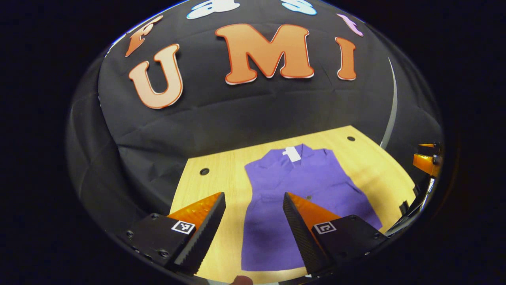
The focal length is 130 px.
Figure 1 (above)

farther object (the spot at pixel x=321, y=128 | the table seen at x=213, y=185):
spot at pixel x=321, y=128
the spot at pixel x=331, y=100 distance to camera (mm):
536
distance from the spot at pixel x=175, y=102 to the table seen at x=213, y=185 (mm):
460
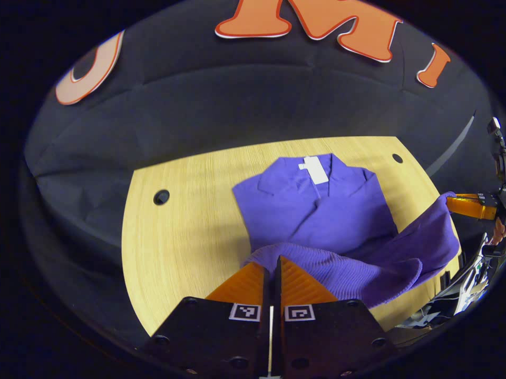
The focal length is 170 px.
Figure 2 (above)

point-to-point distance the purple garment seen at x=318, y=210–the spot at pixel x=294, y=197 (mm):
74
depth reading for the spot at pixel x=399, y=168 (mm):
476
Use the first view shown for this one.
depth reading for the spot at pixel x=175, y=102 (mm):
449
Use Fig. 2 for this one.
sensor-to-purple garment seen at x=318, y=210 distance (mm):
397
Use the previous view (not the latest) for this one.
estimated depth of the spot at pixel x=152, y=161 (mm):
642
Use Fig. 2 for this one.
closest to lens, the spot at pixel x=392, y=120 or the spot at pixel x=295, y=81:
spot at pixel x=295, y=81
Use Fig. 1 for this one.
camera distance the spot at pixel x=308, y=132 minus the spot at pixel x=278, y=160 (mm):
113
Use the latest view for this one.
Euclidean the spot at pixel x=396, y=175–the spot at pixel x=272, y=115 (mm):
508
